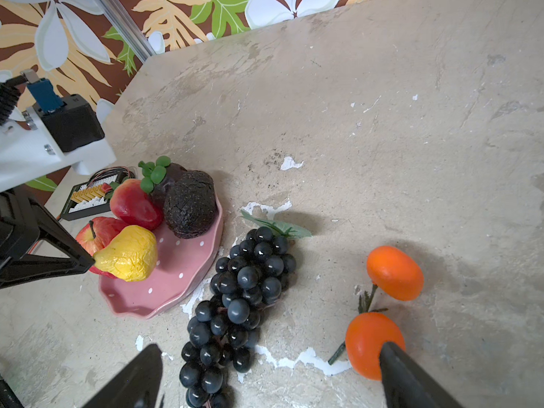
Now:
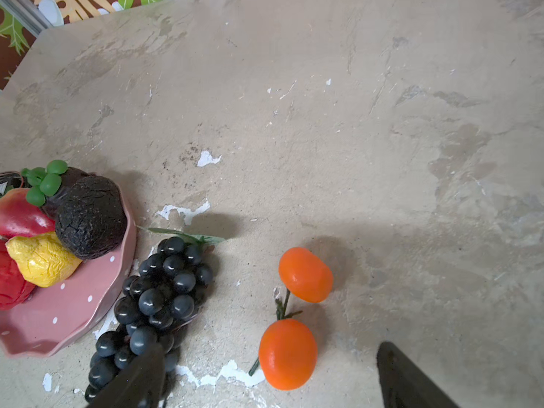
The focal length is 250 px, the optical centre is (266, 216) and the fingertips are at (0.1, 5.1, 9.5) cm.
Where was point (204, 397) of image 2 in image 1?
[281, 377]
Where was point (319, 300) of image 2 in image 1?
[409, 299]
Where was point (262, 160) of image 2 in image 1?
[344, 166]
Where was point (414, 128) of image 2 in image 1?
[513, 142]
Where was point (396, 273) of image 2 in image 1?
[494, 284]
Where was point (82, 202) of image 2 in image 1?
[188, 188]
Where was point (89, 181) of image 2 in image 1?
[195, 173]
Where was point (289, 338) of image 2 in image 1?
[378, 331]
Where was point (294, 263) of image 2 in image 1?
[385, 260]
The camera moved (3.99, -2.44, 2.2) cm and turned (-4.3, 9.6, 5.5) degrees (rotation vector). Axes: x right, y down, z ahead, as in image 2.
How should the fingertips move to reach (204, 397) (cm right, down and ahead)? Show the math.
Same point in image 1: (281, 377)
Lens distortion: small
With the camera's turn undone = (281, 377) rotated by (4.3, -9.6, -5.5) degrees = (253, 351)
Parallax in x = 253 - 204 = 49 px
Pixels from centre = 253 - 266 = -13 px
Depth = (focal length * move right - pixels from centre * move ahead) / parallax = (250 * 3.99 - (-13) * 2.2) / 49 = (997.5 - (-28.6)) / 49 = 1026.1 / 49 = 20.9 cm
Right of the camera ~ -5.3 cm
Down from the camera ~ 14.0 cm
Offset = (right, down, depth) - fingertips = (-5.3, 14.0, 20.9) - (0.1, 5.1, 9.5) = (-5.4, 8.9, 11.4) cm
Would the fingertips close on that exact spot? no
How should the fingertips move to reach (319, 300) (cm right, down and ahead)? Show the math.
Same point in image 1: (409, 299)
Lens distortion: small
With the camera's turn undone = (409, 299) rotated by (4.3, -9.6, -5.5) degrees = (361, 262)
Parallax in x = 361 - 319 = 42 px
Pixels from centre = 361 - 266 = 95 px
Depth = (focal length * move right - pixels from centre * move ahead) / parallax = (250 * 3.99 - 95 * 2.2) / 42 = (997.5 - 209) / 42 = 788.5 / 42 = 18.8 cm
Right of the camera ~ 4.0 cm
Down from the camera ~ 5.8 cm
Offset = (right, down, depth) - fingertips = (4.0, 5.8, 18.8) - (0.1, 5.1, 9.5) = (3.9, 0.7, 9.3) cm
Would the fingertips close on that exact spot? no
